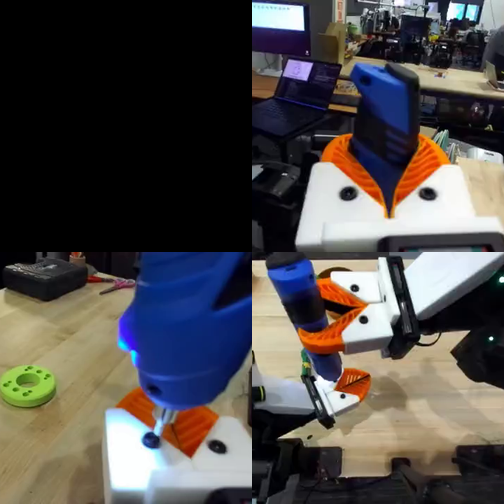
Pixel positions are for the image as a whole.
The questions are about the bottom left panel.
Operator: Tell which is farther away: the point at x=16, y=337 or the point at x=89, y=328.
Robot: point at x=89, y=328
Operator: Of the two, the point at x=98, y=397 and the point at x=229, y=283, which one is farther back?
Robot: point at x=98, y=397
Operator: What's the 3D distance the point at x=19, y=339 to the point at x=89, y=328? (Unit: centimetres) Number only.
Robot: 17.2
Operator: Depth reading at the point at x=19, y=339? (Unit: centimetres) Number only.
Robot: 52.2
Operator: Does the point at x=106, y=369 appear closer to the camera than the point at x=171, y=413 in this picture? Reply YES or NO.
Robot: NO.
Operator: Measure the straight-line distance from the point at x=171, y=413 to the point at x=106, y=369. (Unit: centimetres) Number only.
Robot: 34.3
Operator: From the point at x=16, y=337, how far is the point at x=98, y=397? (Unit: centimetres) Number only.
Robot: 24.6
